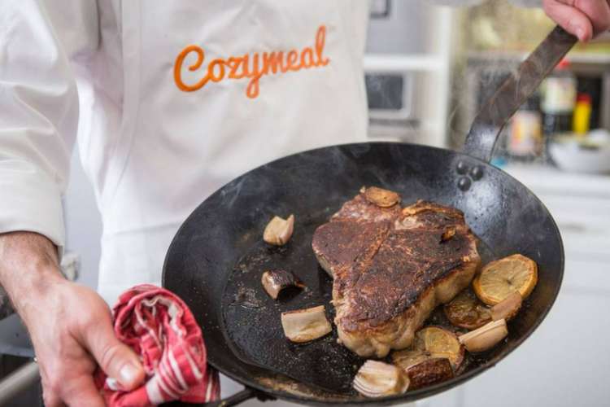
**Question:** which is nearer, the surface at (44, 135) or the surface at (253, 60)
**Answer:** surface at (44, 135)

**Question:** Guess how far the charred lemon slice @ (431, 348) is from the lens. Give it in inches. Just the number.
**Answer:** 27.8

**Question:** Can you tell if the steak @ (393, 269) is more than 14 in away from the camera?
**Answer:** Yep

